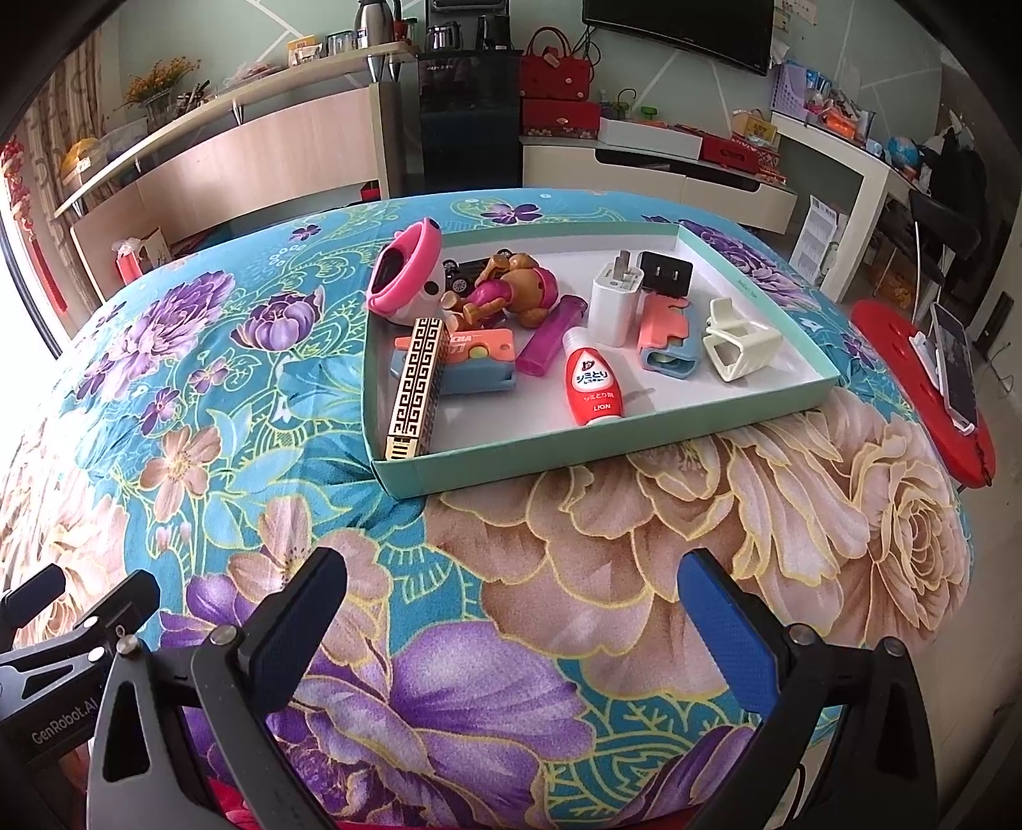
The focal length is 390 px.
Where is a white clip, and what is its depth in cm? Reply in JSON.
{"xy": [741, 348], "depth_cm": 20.1}
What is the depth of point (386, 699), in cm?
12.3
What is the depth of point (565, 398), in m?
0.22
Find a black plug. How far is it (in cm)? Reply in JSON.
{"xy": [666, 273], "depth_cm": 24.0}
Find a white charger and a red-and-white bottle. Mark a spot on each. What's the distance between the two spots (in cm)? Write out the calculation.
White charger: at (617, 304), depth ≈ 21.8 cm
Red-and-white bottle: at (593, 378), depth ≈ 19.8 cm
Offset in the image plane ≈ 5.4 cm
Depth offset = 21.8 − 19.8 = 2.0 cm
Distance = √(offset in the image plane² + depth offset²) = √(5.4² + 2.0²) = 5.8 cm
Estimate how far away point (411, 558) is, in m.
0.16
